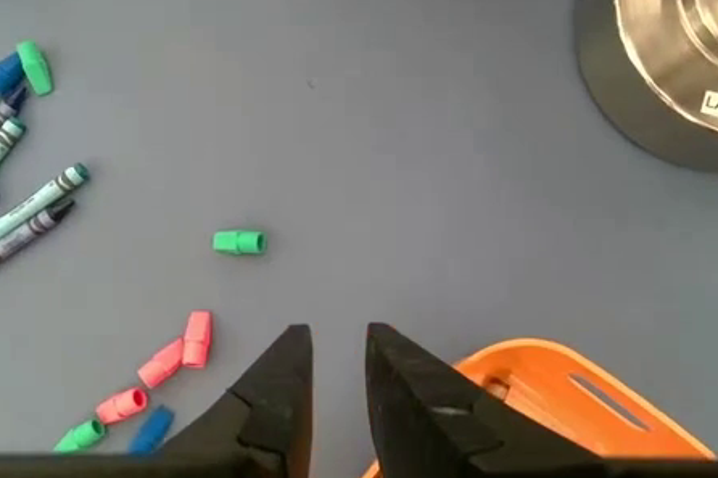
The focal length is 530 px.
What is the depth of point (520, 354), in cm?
18.5
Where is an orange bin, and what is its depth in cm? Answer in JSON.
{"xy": [530, 370], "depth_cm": 20.7}
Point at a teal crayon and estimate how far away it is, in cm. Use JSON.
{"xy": [73, 177], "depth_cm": 24.8}
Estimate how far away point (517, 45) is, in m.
0.24
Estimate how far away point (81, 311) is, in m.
0.25
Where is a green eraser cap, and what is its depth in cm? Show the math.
Pixel: (33, 61)
Edge pixels: (25, 42), (46, 93)
Apparent size = √((46 - 25)² + (93 - 42)²) = 55 px
Physical size ≈ 2.5 cm
Depth = focal length × physical size / apparent size = 530 × 2.5 / 55 = 24.1 cm
